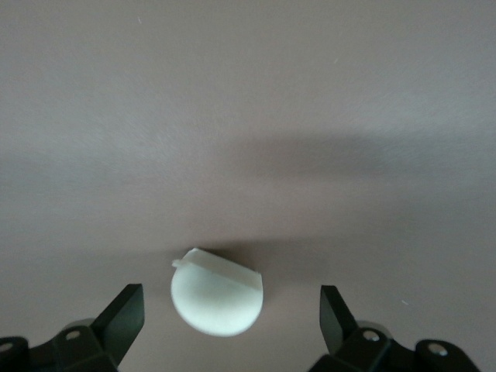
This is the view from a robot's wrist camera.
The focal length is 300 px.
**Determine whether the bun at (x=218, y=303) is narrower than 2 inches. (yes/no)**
no

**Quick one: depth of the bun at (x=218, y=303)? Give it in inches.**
About 8.0 inches from the camera.

